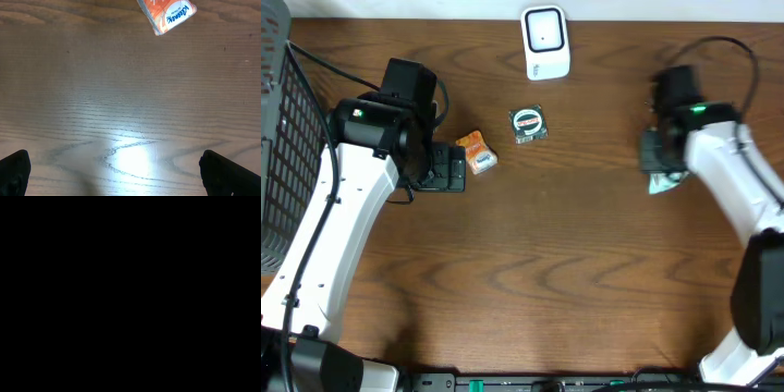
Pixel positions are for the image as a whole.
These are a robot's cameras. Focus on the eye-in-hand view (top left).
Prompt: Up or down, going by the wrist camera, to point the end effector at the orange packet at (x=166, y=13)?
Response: To point right at the orange packet at (x=166, y=13), the image-frame shift for the gripper is up.

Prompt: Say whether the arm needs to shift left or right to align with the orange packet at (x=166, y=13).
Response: To grasp the orange packet at (x=166, y=13), the jaws have to slide right.

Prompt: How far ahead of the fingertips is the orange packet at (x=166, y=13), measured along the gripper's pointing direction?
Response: To be level with the orange packet at (x=166, y=13), the gripper must still advance 16.1 centimeters.

